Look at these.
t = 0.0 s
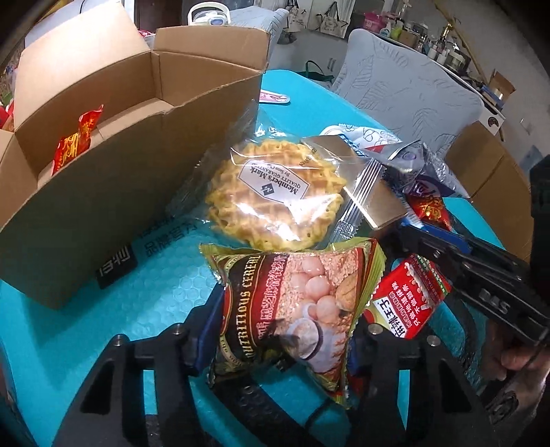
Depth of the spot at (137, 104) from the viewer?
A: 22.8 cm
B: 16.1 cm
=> A
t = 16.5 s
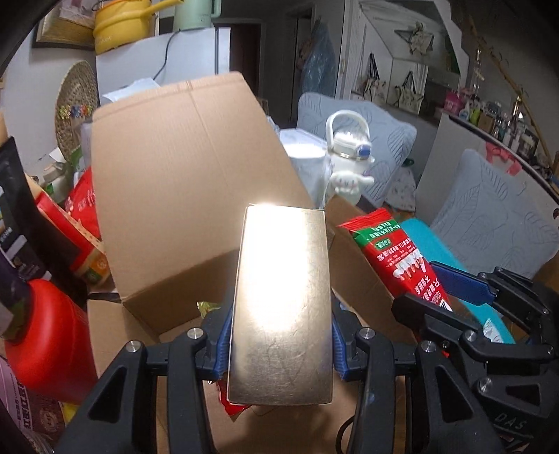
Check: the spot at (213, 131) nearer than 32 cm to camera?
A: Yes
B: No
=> A
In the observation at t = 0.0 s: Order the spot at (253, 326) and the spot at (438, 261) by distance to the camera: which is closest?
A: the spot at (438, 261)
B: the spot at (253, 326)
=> B
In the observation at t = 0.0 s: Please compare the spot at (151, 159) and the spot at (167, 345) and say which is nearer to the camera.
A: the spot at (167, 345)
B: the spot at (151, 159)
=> A
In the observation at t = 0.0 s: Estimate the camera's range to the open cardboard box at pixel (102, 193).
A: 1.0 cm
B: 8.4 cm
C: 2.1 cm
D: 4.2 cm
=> B
